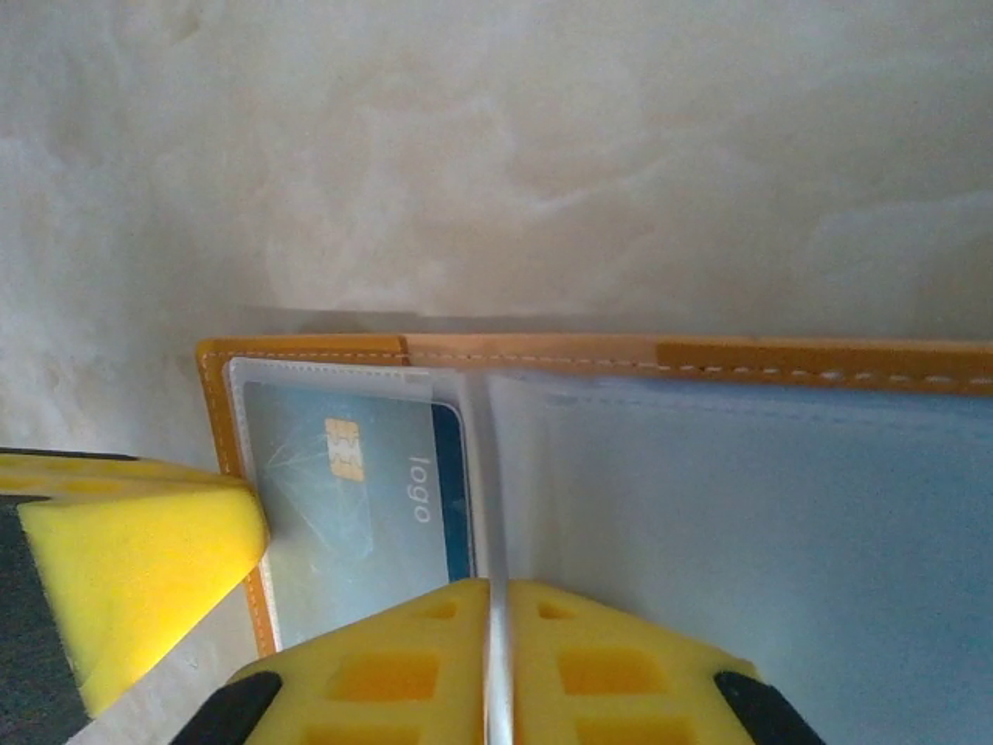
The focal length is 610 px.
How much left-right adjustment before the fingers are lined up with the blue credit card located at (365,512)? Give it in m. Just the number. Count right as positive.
-0.025
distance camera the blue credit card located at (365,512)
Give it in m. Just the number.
0.112
